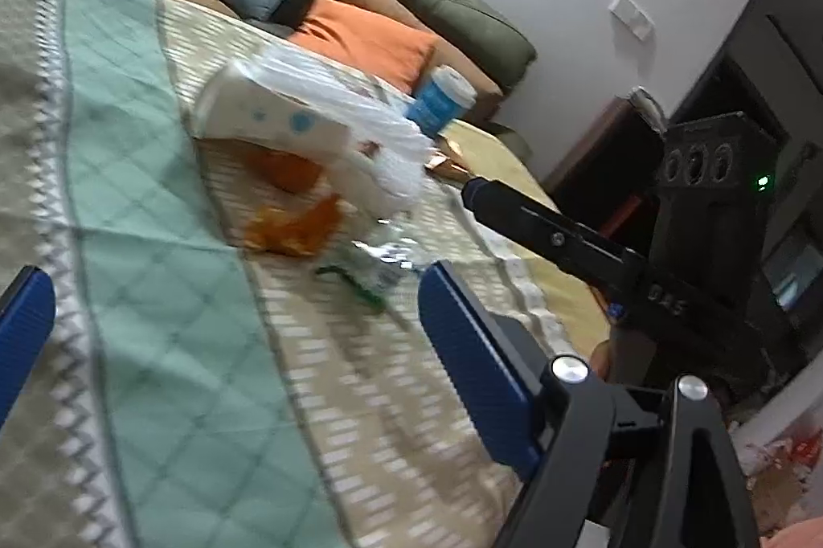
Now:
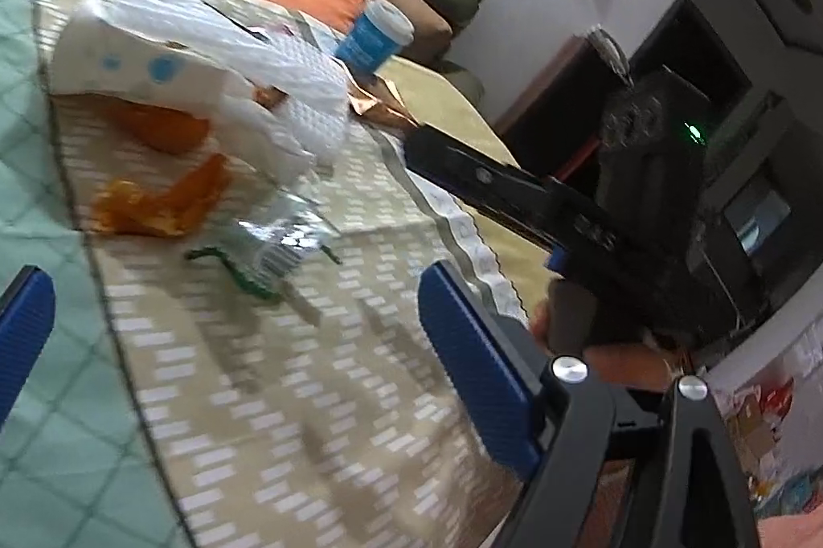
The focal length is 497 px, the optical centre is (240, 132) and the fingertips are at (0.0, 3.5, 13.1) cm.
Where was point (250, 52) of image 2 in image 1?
[368, 112]
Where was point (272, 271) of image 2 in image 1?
[388, 283]
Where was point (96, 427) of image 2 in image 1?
[259, 396]
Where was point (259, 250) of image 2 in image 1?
[377, 267]
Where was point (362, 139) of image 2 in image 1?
[433, 190]
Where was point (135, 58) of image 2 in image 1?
[278, 112]
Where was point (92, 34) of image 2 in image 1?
[243, 91]
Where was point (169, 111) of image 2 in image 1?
[296, 157]
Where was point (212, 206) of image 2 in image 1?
[328, 236]
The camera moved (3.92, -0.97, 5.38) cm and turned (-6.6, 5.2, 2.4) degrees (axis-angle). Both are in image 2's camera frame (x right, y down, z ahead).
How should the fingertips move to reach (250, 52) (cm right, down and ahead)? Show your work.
Same point in image 1: (368, 112)
Lens distortion: small
Corrected for the turn = (368, 112) rotated by (6.6, -5.2, -2.4) degrees = (320, 51)
Parallax in x = 320 - 250 = 70 px
Pixels from centre = 320 - 240 = 80 px
Depth = (focal length · move right - pixels from centre · move ahead) / parallax = (497 · 3.92 - 80 · 5.38) / 70 = (1948.24 - 430.4) / 70 = 1517.84 / 70 = 21.7 cm
Right of the camera = (x - centre x) · depth / focal length = (250 - 240) · 21.7 / 497 = 0.4 cm
Down from the camera = (y - centre y) · depth / focal length = (52 - 132) · 21.7 / 497 = -3.5 cm
Offset = (right, down, depth) - fingertips = (0.4, -3.5, 21.7) - (0.0, 3.5, 13.1) = (0.4, -7.0, 8.6) cm
Is that point where the fingertips would close? no
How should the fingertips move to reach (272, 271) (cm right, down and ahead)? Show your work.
Same point in image 1: (388, 283)
Lens distortion: too large to triangulate
Depth ≈ 18.7 cm
Right of the camera ≈ 1.2 cm
Down from the camera ≈ 5.4 cm
Offset = (right, down, depth) - fingertips = (1.2, 5.4, 18.7) - (0.0, 3.5, 13.1) = (1.2, 1.9, 5.6) cm
Is that point where the fingertips would close? no
